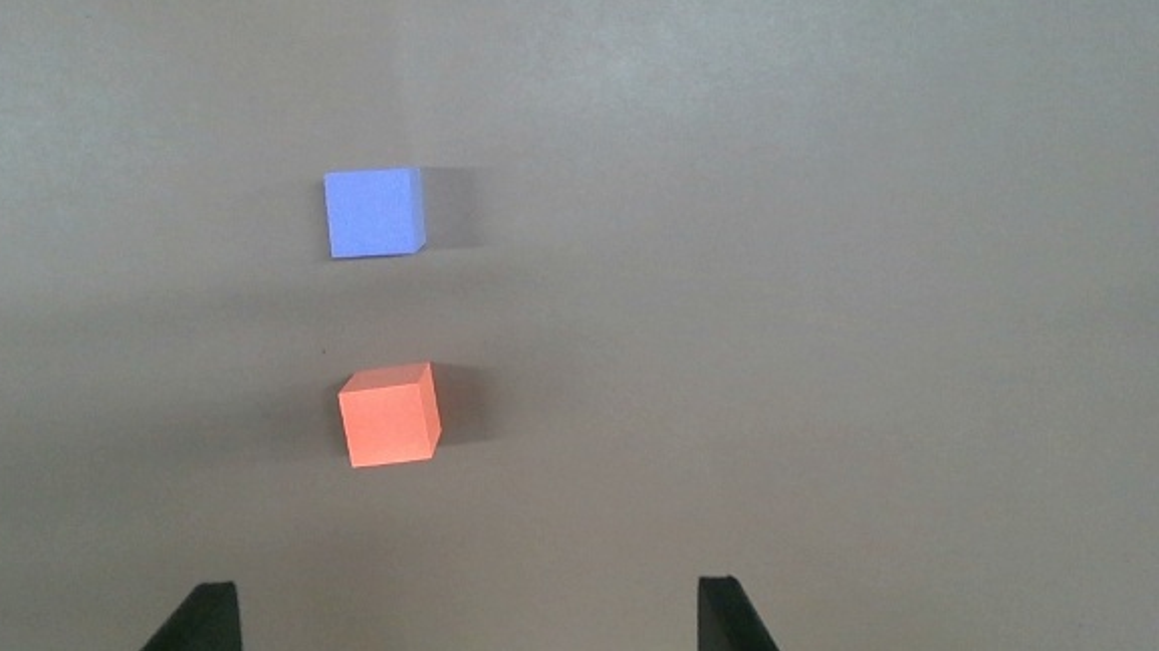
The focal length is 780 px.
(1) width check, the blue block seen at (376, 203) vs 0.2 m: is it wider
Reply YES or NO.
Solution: NO
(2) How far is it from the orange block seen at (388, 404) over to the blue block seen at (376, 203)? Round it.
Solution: The segment joining the orange block seen at (388, 404) and the blue block seen at (376, 203) has a length of 0.15 m.
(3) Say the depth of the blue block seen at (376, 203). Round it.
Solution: Judging by eye, the blue block seen at (376, 203) is 0.55 m from the camera.
